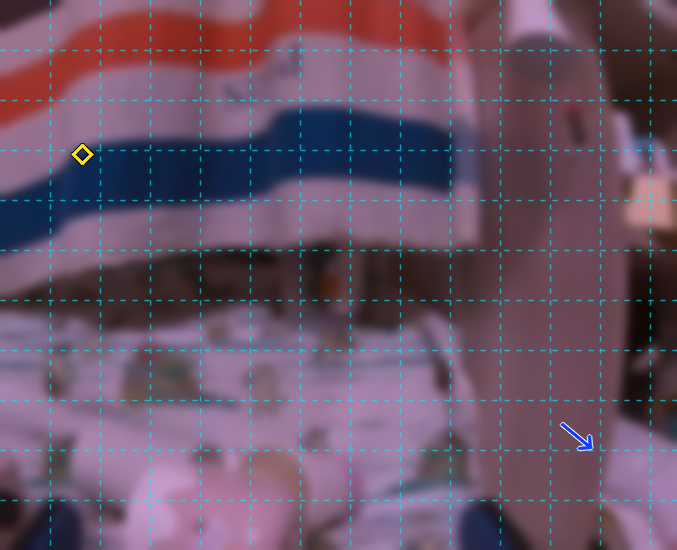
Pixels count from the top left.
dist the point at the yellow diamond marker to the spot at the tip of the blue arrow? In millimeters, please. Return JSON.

{"result_mm": 474}

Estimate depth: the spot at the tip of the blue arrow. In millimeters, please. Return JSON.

{"result_mm": 276}

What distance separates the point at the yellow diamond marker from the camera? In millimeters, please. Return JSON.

{"result_mm": 349}

